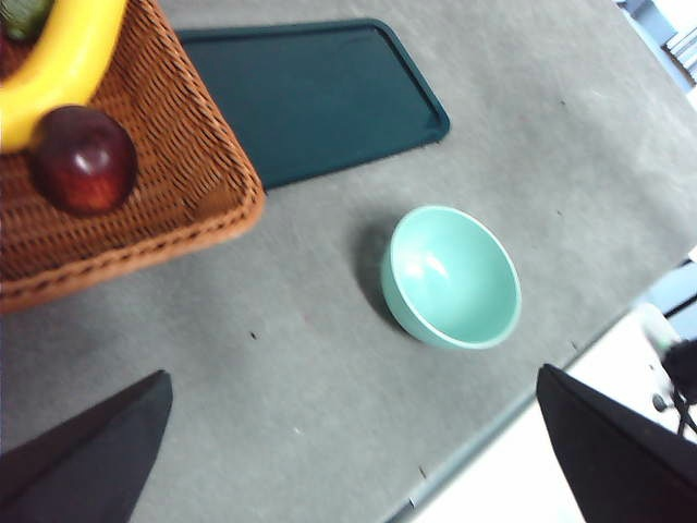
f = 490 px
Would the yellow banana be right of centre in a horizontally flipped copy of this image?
Yes
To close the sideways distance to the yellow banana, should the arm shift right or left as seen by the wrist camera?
Left
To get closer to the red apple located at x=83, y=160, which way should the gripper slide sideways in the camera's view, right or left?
Left
